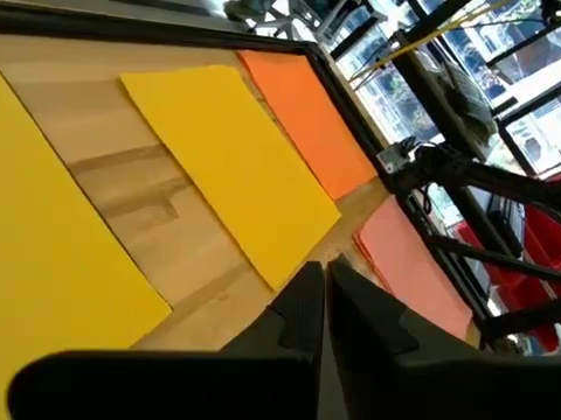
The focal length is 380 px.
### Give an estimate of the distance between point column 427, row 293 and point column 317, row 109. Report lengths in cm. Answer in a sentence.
The distance is about 42 cm.

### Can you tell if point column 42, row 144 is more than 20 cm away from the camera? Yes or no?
yes

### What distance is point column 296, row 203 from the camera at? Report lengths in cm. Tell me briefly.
Around 56 cm.

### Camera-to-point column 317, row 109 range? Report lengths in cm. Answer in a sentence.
The camera is 77 cm from point column 317, row 109.

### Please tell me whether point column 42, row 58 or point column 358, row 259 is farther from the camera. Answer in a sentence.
Point column 358, row 259 sits farther back.

